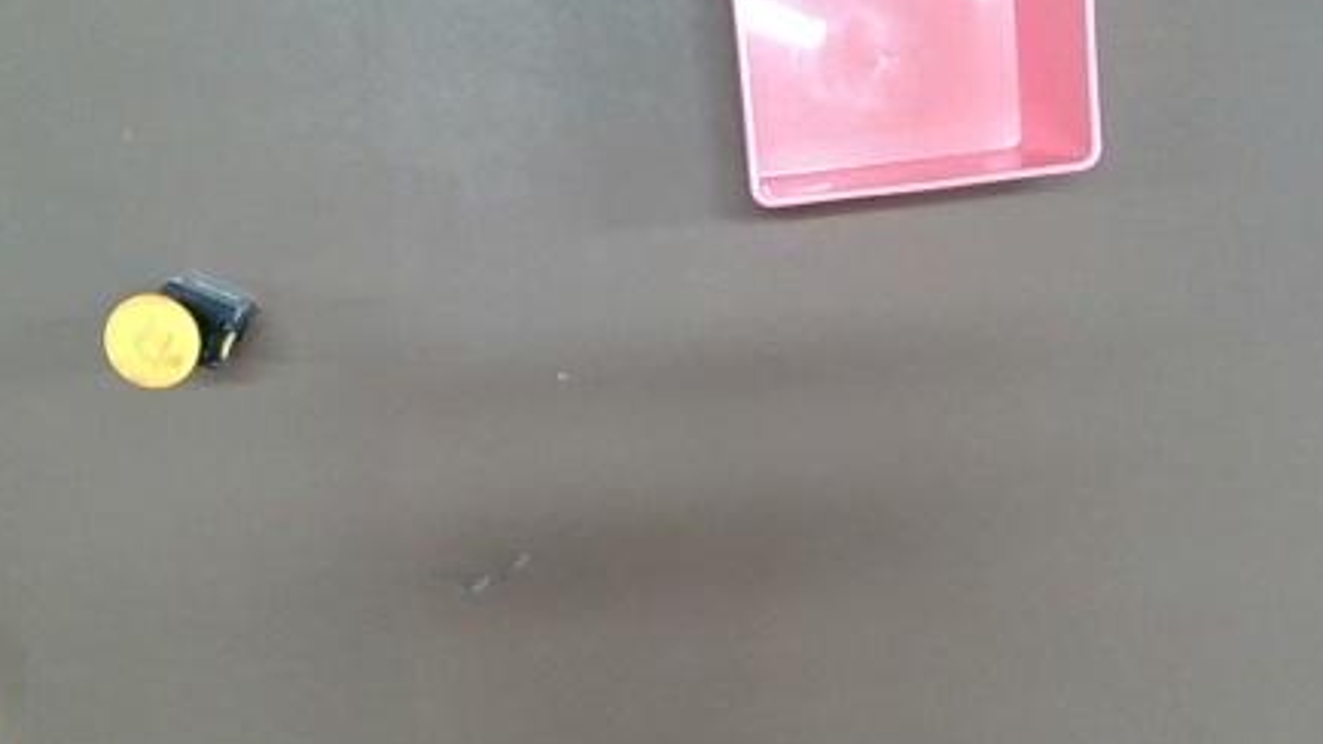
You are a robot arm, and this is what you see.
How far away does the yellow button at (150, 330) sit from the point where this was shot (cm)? 48 cm.
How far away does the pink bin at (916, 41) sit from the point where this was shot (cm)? 54 cm.
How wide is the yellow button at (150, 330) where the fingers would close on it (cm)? 4 cm.
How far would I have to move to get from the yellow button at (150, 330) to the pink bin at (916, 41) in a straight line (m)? 0.36 m.
